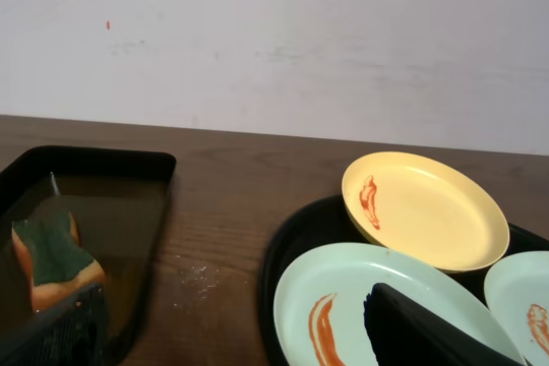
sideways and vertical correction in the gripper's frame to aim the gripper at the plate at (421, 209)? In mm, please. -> 221 mm right, then 129 mm down
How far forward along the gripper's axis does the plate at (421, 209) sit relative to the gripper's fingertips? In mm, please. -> 270 mm
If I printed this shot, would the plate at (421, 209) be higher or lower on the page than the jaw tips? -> higher
